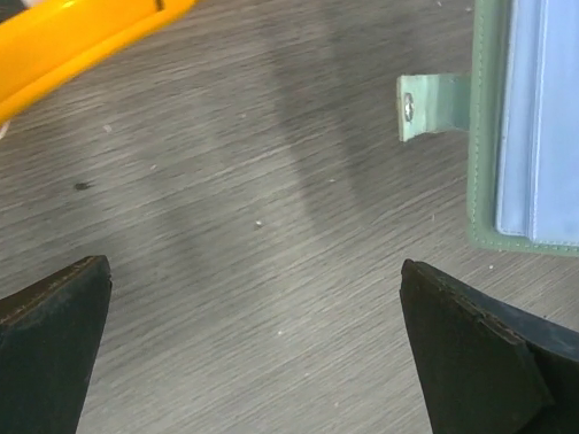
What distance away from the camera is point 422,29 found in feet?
0.90

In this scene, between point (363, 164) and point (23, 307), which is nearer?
point (23, 307)

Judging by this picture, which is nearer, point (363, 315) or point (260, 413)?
point (260, 413)

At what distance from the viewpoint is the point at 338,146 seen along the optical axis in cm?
25.1

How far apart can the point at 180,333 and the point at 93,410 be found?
0.05 metres

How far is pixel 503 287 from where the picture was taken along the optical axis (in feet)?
0.98

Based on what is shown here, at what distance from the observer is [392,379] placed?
26.3cm

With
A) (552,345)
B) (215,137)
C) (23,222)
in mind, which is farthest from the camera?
(215,137)

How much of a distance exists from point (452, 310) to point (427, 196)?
6.68 inches

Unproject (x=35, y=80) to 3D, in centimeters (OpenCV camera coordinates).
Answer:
(-8.5, -4.6, 16.0)

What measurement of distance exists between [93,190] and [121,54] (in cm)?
5.9

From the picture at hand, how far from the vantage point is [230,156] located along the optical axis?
0.742 feet

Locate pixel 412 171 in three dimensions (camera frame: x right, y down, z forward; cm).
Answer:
(6.6, -2.5, 27.0)

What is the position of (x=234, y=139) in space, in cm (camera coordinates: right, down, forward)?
(-2.5, -3.6, 22.7)

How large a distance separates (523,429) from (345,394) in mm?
175

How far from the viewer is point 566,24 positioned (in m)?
0.16

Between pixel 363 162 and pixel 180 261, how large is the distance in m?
0.11

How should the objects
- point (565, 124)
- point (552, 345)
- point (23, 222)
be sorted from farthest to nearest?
point (23, 222), point (565, 124), point (552, 345)

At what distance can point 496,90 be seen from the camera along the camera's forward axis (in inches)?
6.92

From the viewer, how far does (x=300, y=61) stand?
9.53 inches

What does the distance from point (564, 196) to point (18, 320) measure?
0.543ft

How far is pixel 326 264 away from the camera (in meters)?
0.25

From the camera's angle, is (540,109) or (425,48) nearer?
(540,109)
